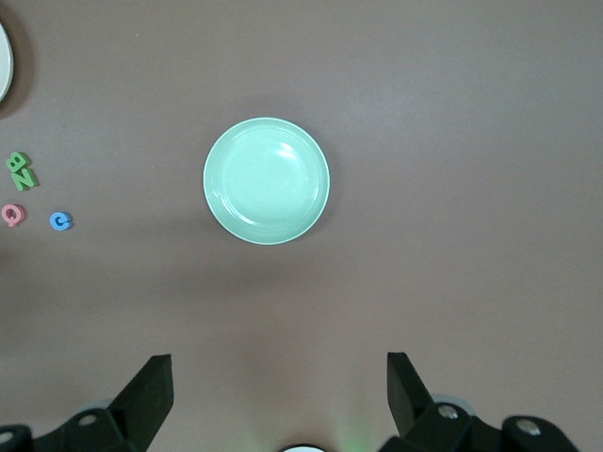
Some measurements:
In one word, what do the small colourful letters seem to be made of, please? Plastic
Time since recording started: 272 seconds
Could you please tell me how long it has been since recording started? 272 seconds
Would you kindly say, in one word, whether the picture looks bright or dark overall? Bright
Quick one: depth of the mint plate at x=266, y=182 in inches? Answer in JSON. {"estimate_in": 23.2}
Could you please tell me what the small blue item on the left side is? A letter C
